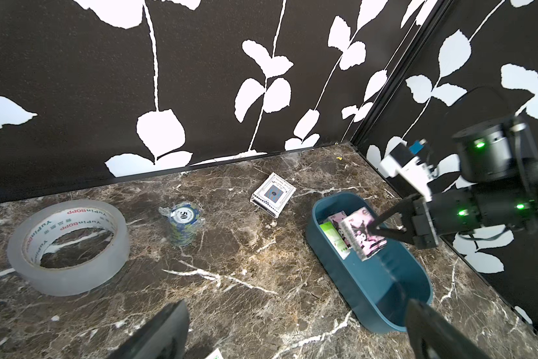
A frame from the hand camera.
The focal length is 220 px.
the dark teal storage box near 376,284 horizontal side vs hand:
Right.
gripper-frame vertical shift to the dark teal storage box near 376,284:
27.0 cm down.
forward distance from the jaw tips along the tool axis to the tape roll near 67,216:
17.0 cm.
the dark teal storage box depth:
43.7 cm.
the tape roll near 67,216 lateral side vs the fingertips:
Left.
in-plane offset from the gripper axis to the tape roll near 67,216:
29.7 cm left / 6.7 cm down.
